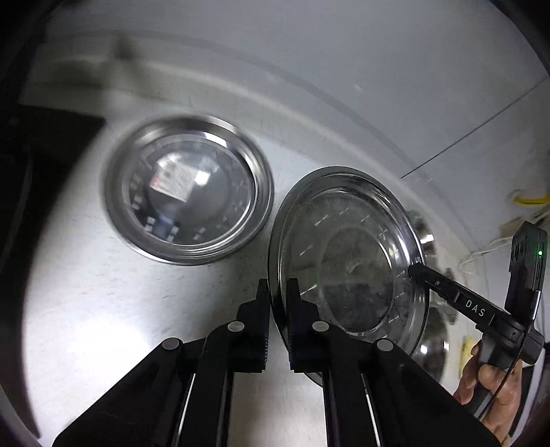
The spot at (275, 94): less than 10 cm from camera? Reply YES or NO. NO
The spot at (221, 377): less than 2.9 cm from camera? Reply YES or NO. NO
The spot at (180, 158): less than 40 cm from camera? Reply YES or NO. YES
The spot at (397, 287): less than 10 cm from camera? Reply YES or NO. NO
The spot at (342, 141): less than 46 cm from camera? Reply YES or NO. YES
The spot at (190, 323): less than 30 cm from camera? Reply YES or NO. YES
